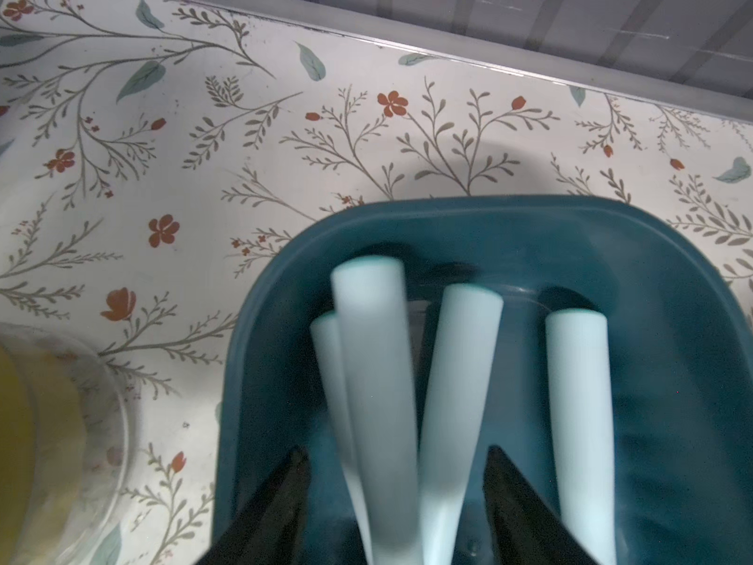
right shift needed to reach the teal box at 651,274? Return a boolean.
true

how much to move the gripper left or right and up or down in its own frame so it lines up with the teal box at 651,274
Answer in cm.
right by 9.6 centimeters, up by 3.7 centimeters

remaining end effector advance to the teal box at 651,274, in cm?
approx. 4.4 centimeters

